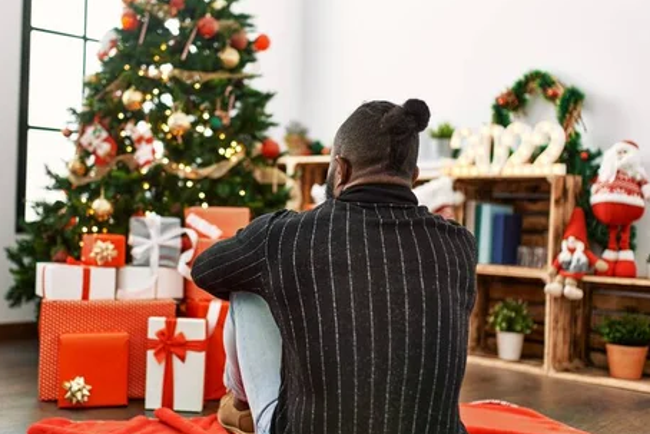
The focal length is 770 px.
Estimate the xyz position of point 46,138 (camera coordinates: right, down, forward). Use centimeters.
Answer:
(-159, -45, 435)

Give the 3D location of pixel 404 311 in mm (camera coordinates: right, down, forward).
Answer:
(129, 153, 1258)

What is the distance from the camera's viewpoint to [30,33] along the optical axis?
168 inches

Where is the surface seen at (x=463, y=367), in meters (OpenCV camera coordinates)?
(0.24, 0.26, 1.35)

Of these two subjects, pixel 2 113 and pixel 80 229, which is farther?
pixel 2 113

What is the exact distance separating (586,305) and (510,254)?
48cm

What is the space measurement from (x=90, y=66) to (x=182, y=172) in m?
1.50

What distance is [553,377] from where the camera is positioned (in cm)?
389

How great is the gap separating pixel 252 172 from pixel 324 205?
2.38 meters

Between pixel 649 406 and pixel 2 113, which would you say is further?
pixel 2 113

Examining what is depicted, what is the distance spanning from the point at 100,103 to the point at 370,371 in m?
2.76

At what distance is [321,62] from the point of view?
18.2 ft

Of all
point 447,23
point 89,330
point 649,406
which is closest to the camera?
point 89,330

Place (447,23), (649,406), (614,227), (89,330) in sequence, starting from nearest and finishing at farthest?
(89,330) → (649,406) → (614,227) → (447,23)

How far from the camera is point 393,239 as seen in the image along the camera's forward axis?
4.23 feet

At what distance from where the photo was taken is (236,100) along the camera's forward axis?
374 cm

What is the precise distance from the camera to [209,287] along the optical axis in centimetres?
145

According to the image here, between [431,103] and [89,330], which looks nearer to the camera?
[89,330]

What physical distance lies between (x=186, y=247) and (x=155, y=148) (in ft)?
1.85

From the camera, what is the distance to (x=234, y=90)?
3.70 m

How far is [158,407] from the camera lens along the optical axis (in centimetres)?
269

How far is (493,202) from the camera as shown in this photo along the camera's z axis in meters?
4.57

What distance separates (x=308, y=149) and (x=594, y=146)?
181 cm
